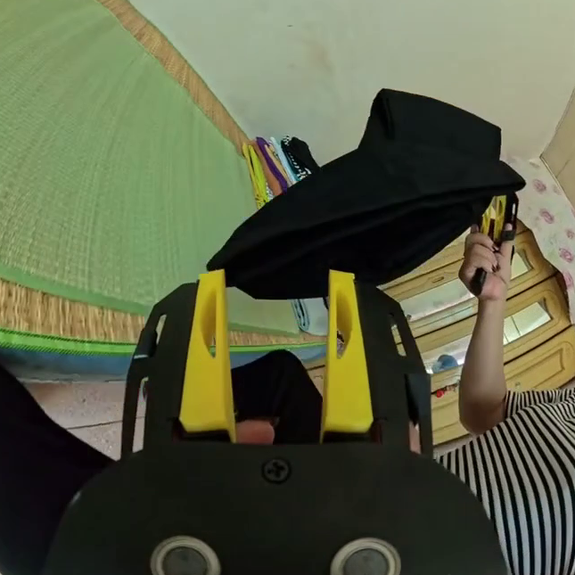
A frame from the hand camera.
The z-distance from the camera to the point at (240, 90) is 104.2 centimeters.
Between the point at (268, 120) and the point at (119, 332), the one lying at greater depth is the point at (268, 120).
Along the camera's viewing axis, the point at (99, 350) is 24.4 centimeters out.
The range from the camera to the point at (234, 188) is 87.7 centimeters.
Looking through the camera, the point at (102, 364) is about 25.9 centimeters away.
